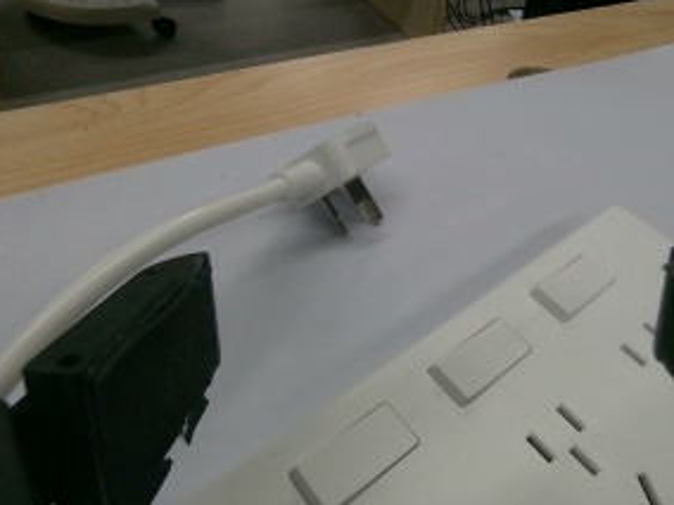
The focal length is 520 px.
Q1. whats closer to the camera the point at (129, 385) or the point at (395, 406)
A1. The point at (129, 385).

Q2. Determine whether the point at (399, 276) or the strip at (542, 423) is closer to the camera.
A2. The strip at (542, 423).

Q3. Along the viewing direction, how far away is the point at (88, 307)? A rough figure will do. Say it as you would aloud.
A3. Four inches.

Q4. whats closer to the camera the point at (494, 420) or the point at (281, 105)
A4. The point at (494, 420).

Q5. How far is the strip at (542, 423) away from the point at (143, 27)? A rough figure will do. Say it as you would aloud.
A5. Seventy-one inches.

